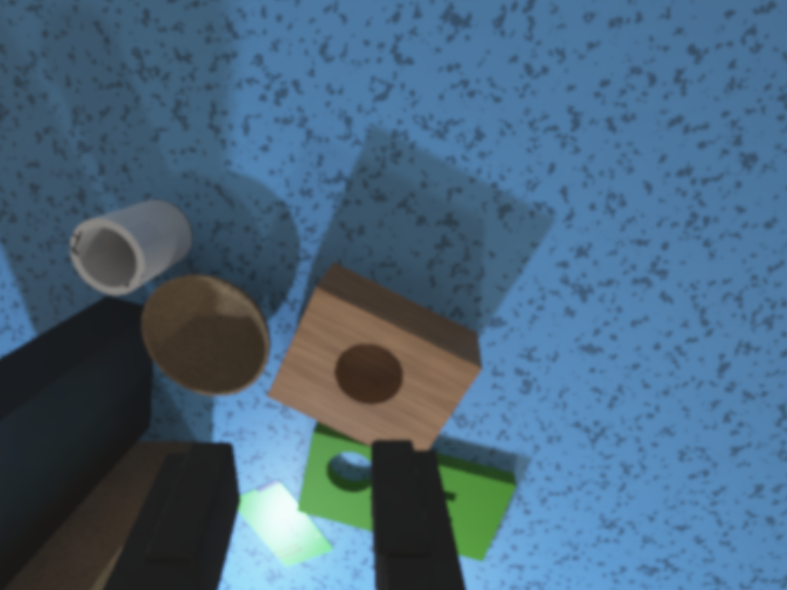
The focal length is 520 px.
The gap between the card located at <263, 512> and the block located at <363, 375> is 10.9 cm.
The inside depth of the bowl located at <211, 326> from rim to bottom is 3.2 cm.
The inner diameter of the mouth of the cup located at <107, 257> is 3.6 cm.
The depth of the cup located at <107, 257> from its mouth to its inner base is 5.8 cm.
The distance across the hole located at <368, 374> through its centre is 4.3 cm.
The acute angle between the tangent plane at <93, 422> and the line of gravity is 0°.
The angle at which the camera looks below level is 69°.
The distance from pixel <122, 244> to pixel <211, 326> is 8.0 cm.
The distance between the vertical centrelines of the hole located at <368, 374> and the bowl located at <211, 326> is 11.3 cm.
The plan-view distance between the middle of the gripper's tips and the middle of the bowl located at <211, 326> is 14.6 cm.
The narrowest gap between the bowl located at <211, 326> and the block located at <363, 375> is 1.0 cm.
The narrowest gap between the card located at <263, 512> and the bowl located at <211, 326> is 10.9 cm.
